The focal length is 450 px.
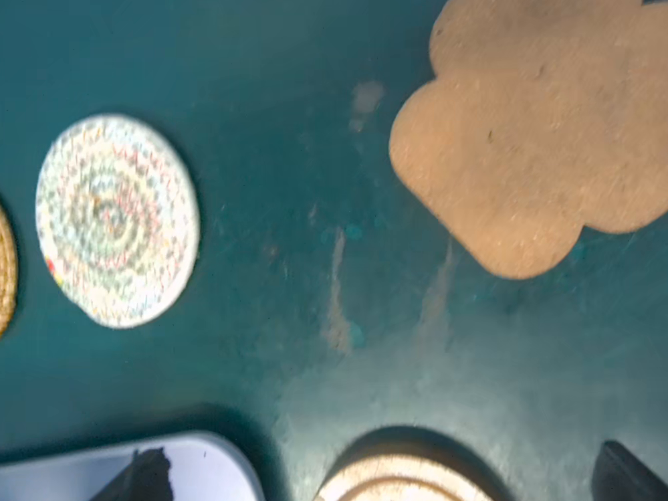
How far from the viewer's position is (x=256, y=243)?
0.758 feet

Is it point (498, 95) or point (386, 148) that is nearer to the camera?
point (498, 95)

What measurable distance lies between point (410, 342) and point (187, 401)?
12.9cm

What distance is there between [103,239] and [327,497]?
172mm

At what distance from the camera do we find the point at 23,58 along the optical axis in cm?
26.9

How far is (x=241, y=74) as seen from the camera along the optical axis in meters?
0.222

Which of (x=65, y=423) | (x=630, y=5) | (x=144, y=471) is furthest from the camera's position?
(x=65, y=423)

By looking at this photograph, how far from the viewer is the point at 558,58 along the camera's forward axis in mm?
169

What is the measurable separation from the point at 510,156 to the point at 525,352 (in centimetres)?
8.0

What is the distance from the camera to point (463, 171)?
0.614 feet

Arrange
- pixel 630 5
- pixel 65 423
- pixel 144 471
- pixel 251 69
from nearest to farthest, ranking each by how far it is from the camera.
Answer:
pixel 144 471
pixel 630 5
pixel 251 69
pixel 65 423

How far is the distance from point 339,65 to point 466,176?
0.076 metres

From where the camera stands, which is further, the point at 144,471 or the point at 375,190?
the point at 375,190

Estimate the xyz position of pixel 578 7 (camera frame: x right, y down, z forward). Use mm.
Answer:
(96, -90, 164)

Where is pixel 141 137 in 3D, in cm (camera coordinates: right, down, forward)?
(-9.9, -5.6, 24.0)

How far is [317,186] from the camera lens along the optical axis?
0.216 meters

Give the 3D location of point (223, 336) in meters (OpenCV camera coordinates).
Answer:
(-0.056, 0.041, 0.245)

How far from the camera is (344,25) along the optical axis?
0.202 meters

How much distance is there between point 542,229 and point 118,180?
0.703 feet

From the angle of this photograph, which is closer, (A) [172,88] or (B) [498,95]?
(B) [498,95]

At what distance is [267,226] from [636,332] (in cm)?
17.0

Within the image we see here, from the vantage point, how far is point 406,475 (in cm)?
21.1

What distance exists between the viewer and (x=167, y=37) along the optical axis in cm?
23.5
